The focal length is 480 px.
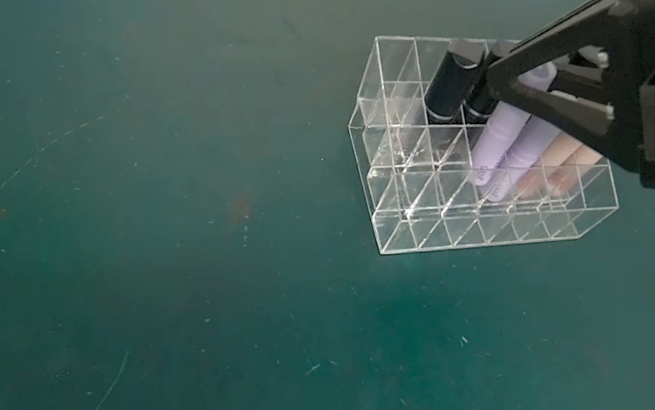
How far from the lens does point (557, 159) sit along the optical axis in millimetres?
255

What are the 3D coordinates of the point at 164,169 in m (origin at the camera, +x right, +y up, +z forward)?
(-0.099, 0.020, 0.283)

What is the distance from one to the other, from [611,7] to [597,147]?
0.050 meters

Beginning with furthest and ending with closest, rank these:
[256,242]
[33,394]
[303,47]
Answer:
[303,47] → [256,242] → [33,394]

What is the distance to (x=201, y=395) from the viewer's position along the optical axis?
226mm

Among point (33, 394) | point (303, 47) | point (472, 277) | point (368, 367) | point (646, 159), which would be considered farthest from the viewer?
point (303, 47)

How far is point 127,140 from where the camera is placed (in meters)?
0.287

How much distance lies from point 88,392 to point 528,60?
242mm

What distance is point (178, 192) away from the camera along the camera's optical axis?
278mm

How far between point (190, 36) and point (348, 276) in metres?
0.201

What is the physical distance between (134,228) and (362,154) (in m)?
0.151

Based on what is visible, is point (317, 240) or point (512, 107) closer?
point (512, 107)

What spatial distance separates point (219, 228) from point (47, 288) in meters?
0.092

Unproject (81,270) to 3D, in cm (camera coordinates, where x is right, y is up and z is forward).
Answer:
(-12.9, -3.2, 24.2)

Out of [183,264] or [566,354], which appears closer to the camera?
[183,264]

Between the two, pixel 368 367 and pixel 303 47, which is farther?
pixel 303 47

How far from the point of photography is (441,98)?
10.28 inches

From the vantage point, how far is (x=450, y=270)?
0.961ft

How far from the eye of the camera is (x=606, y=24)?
7.08 inches

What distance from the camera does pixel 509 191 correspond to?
0.281 meters

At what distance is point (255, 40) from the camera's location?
0.354 meters

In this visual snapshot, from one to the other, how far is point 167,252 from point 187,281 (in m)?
0.019

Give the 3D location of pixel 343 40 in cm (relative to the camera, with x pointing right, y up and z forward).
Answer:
(1.1, 12.1, 37.5)
